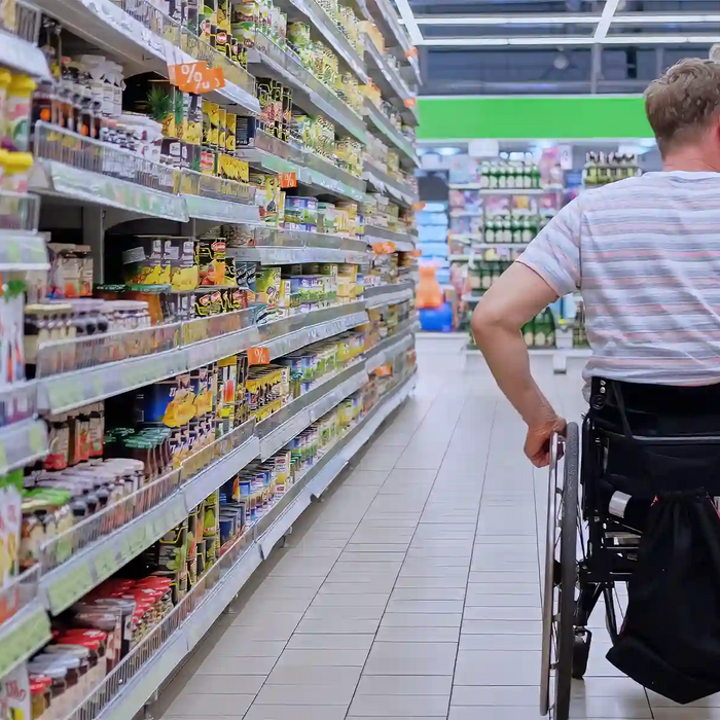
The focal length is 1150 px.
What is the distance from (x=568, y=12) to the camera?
13703mm

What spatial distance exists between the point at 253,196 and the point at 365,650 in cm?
159

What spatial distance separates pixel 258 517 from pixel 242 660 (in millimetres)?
901

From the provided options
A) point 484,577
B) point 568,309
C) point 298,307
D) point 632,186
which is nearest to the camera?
point 632,186

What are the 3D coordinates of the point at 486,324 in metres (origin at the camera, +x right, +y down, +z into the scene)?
(0.27, -0.08, 2.47)

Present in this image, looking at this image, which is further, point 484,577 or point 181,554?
point 484,577

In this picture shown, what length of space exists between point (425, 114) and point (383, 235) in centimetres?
934

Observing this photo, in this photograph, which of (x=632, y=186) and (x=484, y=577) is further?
(x=484, y=577)

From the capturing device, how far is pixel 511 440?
797cm

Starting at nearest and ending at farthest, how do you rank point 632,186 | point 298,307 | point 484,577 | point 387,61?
1. point 632,186
2. point 484,577
3. point 298,307
4. point 387,61

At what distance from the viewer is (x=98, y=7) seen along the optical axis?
2367 millimetres

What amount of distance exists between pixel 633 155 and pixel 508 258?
6.25 ft

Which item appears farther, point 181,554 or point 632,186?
point 181,554

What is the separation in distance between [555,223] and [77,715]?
4.71 feet

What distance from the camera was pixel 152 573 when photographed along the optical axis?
125 inches

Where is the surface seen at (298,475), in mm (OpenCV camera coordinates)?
(-276, 521, 5195)

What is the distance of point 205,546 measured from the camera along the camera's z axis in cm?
358

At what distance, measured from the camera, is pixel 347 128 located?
6.48 meters

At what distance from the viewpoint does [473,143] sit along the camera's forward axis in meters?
17.3

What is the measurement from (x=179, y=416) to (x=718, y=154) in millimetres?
1584

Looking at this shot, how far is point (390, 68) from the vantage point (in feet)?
28.6

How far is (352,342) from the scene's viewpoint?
22.9 ft

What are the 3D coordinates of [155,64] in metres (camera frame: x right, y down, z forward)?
(-0.53, -0.77, 2.99)
